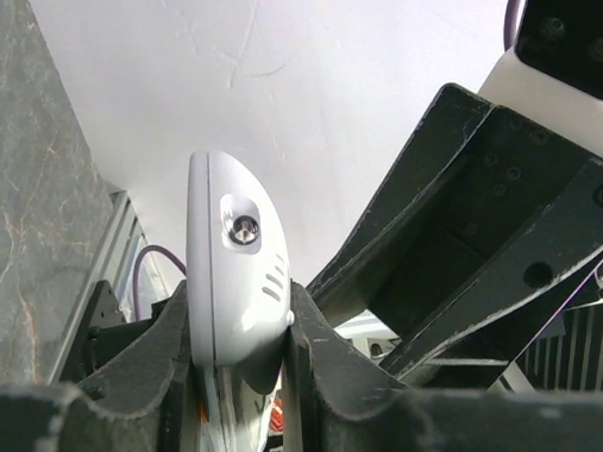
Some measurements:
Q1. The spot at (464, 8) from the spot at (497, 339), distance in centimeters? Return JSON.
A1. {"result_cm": 57.9}

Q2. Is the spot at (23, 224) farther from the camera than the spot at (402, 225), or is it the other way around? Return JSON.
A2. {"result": "spot at (23, 224)"}

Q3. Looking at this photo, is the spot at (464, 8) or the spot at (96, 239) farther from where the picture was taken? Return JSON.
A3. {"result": "spot at (464, 8)"}

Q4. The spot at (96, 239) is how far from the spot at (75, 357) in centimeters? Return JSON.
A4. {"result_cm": 17.1}

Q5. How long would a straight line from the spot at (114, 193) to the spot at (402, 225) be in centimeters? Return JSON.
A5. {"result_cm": 60.0}

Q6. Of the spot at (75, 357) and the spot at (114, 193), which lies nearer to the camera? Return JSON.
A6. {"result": "spot at (75, 357)"}

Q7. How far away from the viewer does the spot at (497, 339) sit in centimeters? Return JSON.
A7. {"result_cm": 19.7}

